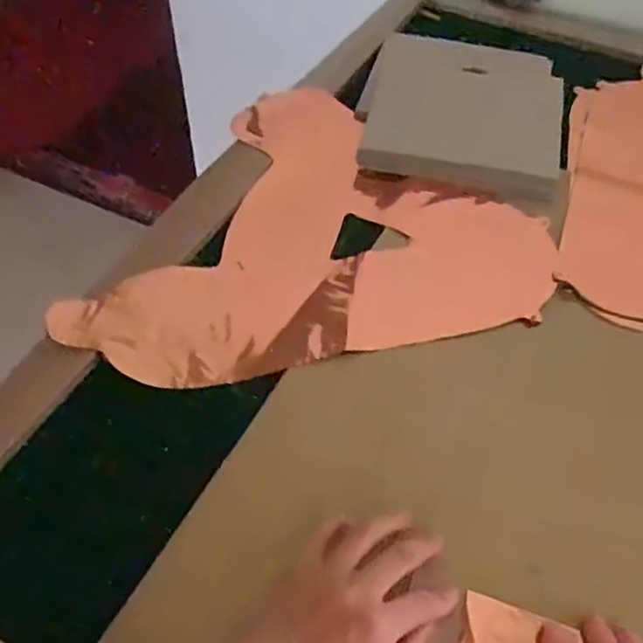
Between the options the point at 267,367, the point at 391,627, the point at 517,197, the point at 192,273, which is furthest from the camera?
the point at 517,197

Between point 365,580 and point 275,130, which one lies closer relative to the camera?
point 365,580

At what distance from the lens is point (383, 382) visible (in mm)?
528

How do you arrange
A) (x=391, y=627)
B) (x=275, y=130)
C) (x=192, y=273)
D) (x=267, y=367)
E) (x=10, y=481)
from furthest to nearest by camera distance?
(x=275, y=130) → (x=192, y=273) → (x=267, y=367) → (x=10, y=481) → (x=391, y=627)

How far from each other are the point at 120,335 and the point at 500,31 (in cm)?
61.2

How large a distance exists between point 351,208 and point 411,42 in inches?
10.53

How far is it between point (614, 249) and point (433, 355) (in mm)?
209

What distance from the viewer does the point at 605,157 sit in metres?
0.722

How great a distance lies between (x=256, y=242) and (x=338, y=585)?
32.7 cm

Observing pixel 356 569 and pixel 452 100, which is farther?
pixel 452 100

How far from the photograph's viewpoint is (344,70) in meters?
0.792

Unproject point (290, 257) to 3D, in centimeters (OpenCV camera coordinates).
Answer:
(-2.8, -5.7, 61.3)

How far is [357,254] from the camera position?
2.023 feet

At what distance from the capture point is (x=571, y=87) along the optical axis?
31.05 inches

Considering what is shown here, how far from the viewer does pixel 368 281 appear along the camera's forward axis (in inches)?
23.26

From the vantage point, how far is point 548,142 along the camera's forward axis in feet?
2.237

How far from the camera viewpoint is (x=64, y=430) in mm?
510

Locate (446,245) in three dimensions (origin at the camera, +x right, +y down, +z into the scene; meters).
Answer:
(0.112, -0.069, 0.615)

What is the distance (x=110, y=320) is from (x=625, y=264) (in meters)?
0.445

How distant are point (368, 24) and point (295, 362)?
0.507 m

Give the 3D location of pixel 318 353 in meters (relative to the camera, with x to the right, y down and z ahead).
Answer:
(-0.002, 0.025, 0.542)

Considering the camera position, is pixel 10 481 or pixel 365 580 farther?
pixel 10 481

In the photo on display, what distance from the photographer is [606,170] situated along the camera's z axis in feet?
2.330
